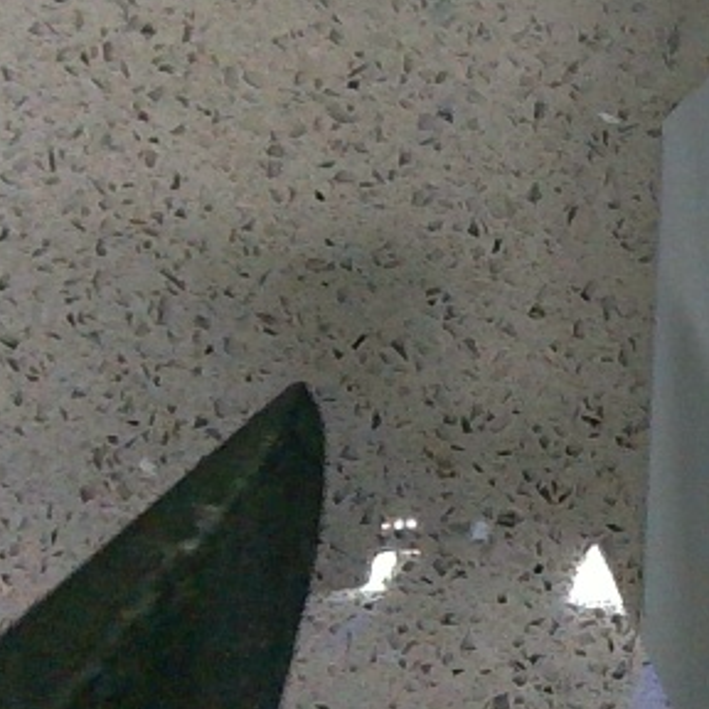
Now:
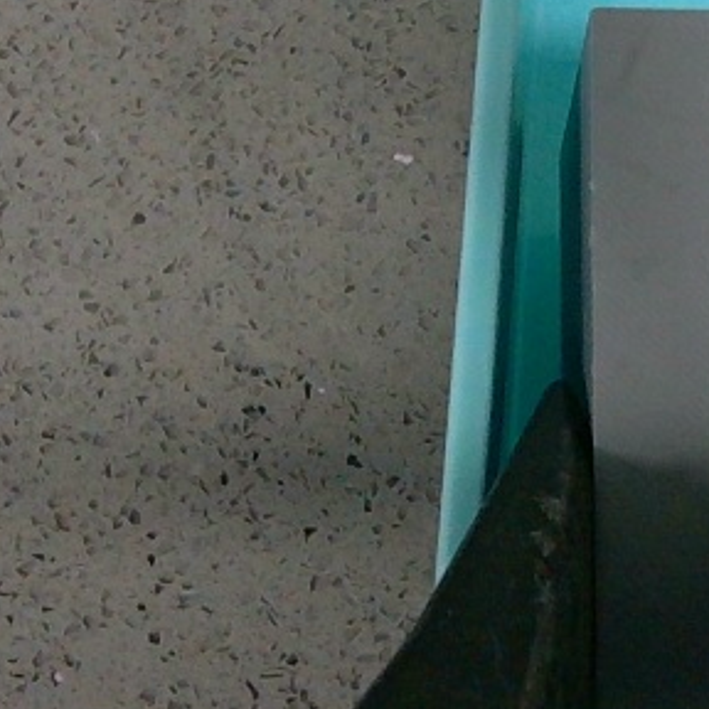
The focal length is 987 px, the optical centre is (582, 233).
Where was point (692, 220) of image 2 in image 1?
moved
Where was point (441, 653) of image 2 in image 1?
on the gripper
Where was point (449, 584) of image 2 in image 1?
on the gripper
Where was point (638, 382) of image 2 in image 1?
moved
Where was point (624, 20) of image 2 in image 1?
moved
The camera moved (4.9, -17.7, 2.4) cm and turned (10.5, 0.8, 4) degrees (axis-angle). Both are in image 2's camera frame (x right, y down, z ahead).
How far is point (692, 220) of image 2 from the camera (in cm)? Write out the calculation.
Same point in image 1: it moved, so can't triangulate
Depth by eye ≈ 9.4 cm
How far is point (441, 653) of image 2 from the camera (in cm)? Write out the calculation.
Same point in image 1: it moves with the camera, so can't triangulate
Depth by eye ≈ 6.5 cm
